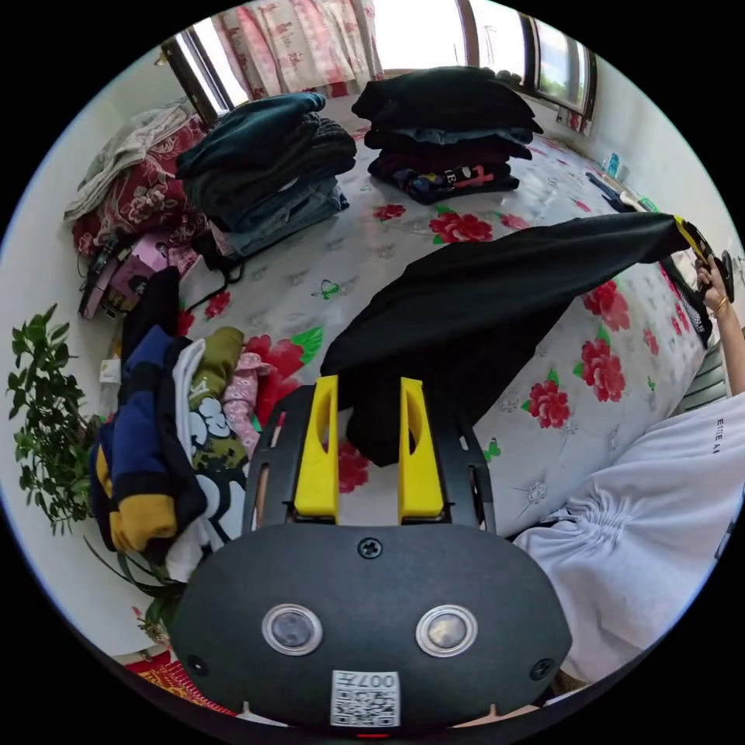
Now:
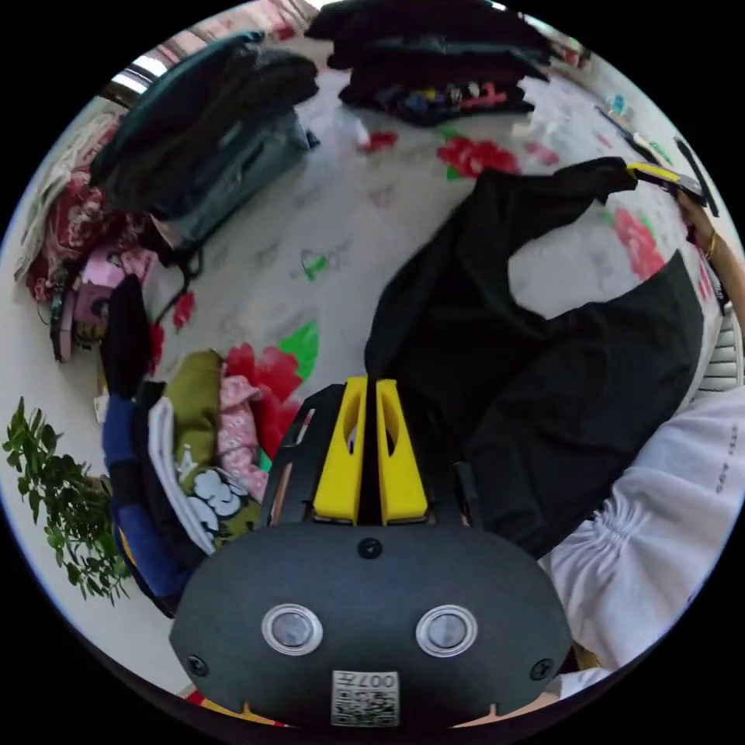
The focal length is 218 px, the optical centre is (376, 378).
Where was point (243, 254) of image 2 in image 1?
[278, 273]
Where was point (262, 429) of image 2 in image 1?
[261, 398]
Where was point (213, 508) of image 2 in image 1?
[207, 425]
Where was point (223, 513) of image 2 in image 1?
[213, 432]
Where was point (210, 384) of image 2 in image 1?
[233, 349]
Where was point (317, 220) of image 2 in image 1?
[337, 261]
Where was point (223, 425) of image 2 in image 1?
[233, 382]
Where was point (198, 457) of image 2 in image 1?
[210, 387]
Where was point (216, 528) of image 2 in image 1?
[202, 442]
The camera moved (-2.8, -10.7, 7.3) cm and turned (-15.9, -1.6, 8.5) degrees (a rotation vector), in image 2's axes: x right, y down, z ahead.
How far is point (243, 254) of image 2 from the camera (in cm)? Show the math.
In image 1: (278, 273)
Lens distortion: too large to triangulate
Depth by eye ~ 30.2 cm
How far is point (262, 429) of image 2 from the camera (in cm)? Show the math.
In image 1: (261, 398)
Lens distortion: too large to triangulate
Depth by eye ~ 29.3 cm
